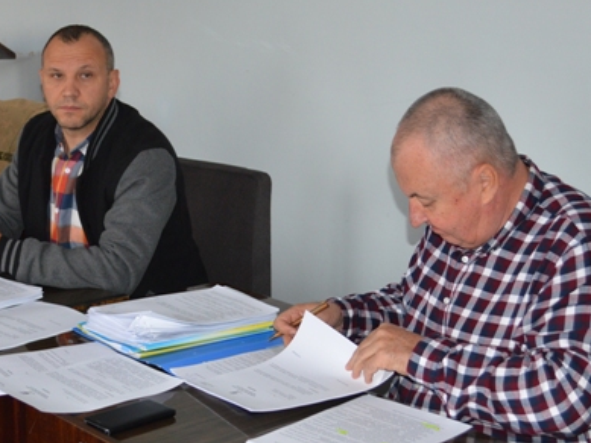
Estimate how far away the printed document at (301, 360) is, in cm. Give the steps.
Edges: (174, 370), (391, 374)
Actual size ~ 37.9 cm
Apparent size = sqrt((391 - 174)**2 + (374 - 370)**2) = 217 px
Focal length ~ 1330 px
Distance from the camera = focal length * actual size / apparent size = 1330 * 37.9 / 217 = 232.3 cm
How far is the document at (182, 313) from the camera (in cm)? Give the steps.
Edges: (92, 330), (272, 306)
Actual size ~ 35.8 cm
Apparent size = sqrt((272 - 92)**2 + (330 - 306)**2) = 182 px
Distance from the camera = focal length * actual size / apparent size = 1330 * 35.8 / 182 = 261.6 cm
